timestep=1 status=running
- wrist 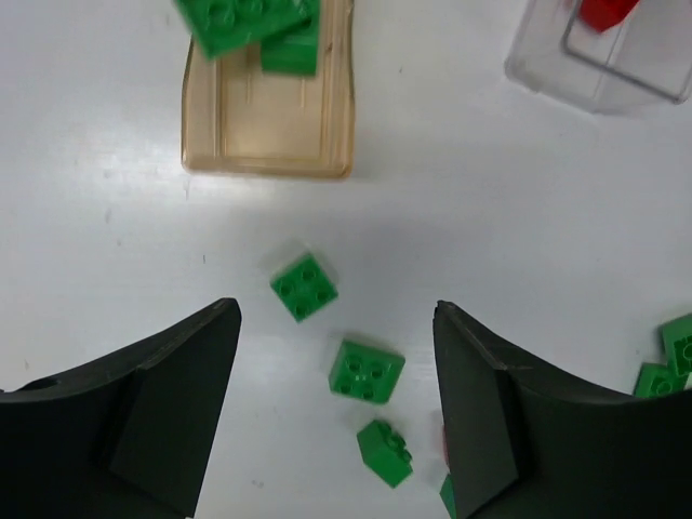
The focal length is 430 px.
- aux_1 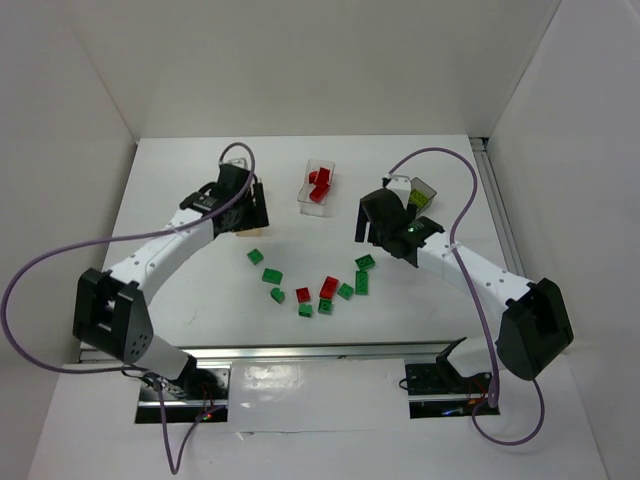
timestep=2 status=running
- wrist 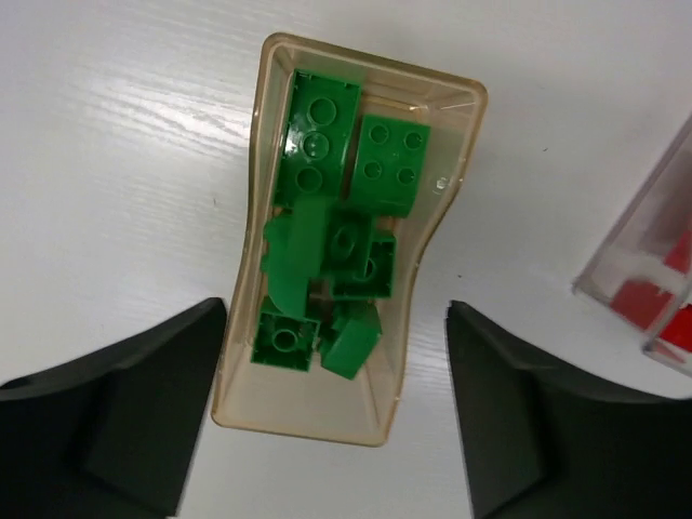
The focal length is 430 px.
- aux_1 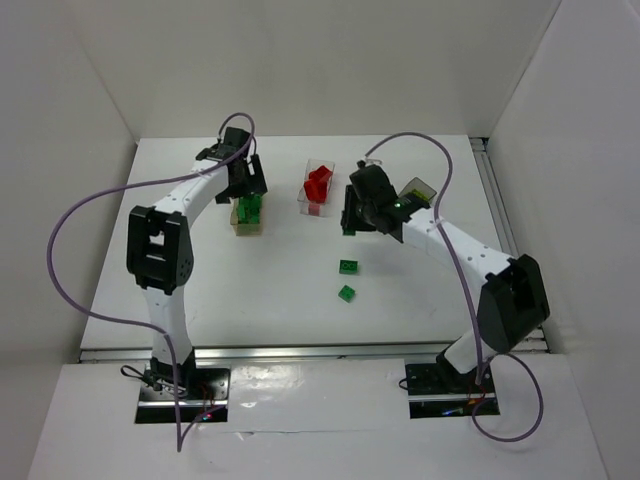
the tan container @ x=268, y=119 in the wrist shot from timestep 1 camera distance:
257 millimetres
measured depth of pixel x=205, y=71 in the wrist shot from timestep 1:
247 millimetres
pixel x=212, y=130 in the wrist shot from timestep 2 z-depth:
208 millimetres
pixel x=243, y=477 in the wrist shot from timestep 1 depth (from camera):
306 millimetres
